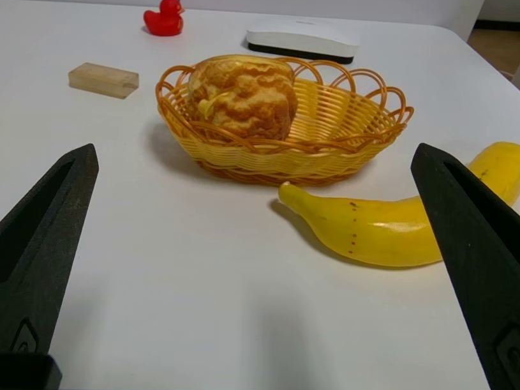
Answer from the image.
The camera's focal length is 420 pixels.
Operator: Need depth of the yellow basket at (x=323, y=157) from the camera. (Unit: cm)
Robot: Looking through the camera, the yellow basket at (x=323, y=157) is about 26.6 centimeters away.
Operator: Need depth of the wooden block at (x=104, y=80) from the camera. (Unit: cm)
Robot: Looking through the camera, the wooden block at (x=104, y=80) is about 39.6 centimeters away.
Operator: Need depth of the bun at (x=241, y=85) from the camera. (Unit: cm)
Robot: Looking through the camera, the bun at (x=241, y=85) is about 25.4 centimeters away.
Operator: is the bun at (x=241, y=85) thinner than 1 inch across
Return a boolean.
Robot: False
